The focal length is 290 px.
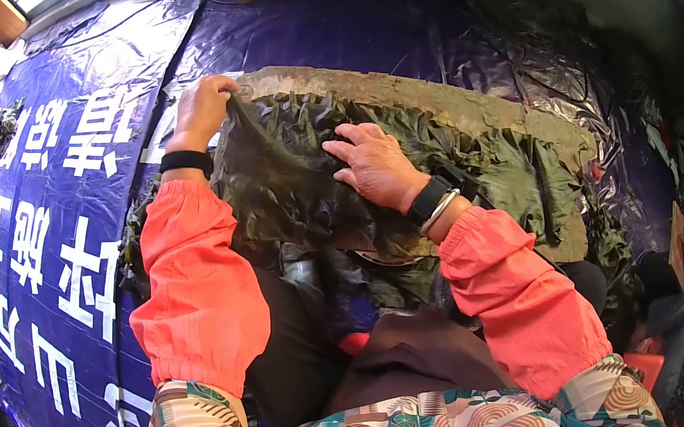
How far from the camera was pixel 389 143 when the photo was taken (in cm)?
37.3

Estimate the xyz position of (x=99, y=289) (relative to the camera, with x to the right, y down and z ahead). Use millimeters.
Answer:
(-865, 300, 739)

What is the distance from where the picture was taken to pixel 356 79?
0.450 meters

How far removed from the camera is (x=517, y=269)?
0.254 meters

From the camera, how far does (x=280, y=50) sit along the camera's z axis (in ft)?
3.121

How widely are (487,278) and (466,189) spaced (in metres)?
0.117

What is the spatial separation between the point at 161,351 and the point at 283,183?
28.1cm

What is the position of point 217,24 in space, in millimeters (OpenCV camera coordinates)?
(-526, -822, 965)

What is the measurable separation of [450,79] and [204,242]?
98.0 cm

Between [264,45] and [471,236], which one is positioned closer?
[471,236]

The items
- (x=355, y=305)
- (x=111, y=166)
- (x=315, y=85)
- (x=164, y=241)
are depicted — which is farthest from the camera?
(x=111, y=166)

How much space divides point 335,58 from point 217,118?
0.755 metres

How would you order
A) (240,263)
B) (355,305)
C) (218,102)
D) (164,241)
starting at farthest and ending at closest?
(355,305) > (218,102) > (240,263) > (164,241)

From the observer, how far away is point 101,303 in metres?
0.717

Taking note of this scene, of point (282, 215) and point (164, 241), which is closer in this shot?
point (164, 241)

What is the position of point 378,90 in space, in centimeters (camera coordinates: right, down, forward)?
(6.4, -20.3, 44.4)

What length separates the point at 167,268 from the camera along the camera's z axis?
242mm

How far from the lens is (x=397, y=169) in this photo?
0.339 metres

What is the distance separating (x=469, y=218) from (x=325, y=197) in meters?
0.201

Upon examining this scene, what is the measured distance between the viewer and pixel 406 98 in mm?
445

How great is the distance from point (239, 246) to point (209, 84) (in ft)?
1.570

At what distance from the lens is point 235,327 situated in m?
0.249

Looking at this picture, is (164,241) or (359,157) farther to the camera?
(359,157)
